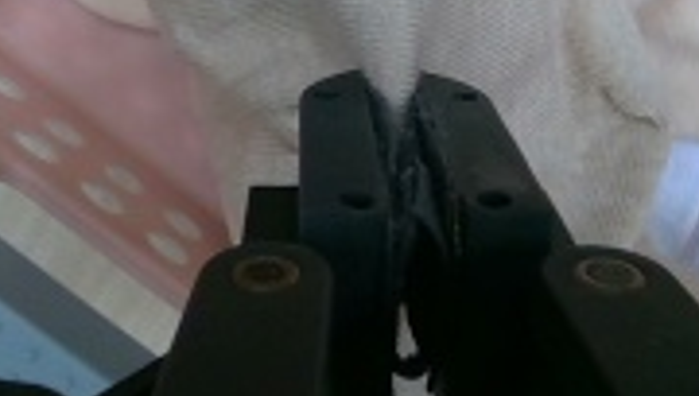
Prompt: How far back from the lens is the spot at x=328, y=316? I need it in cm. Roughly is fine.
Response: Around 7 cm.

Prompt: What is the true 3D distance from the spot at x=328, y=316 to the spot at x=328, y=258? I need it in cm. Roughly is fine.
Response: Around 1 cm.

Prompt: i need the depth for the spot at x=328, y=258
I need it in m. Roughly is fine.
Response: Around 0.08 m.

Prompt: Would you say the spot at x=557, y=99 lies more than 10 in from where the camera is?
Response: No.

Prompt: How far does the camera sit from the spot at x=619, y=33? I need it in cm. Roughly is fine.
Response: Around 15 cm.

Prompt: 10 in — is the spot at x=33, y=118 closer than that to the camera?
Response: Yes.

